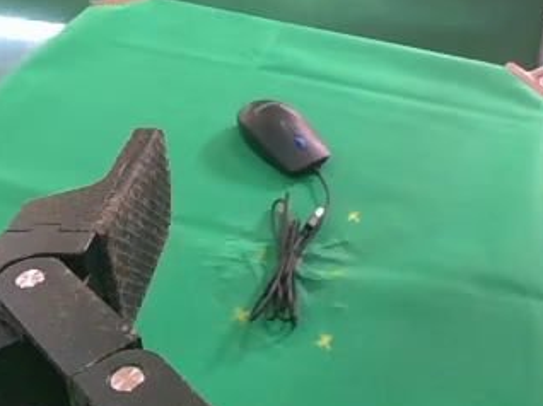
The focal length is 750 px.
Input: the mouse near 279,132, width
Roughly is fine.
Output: About 6 cm.
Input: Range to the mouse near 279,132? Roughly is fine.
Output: About 74 cm.
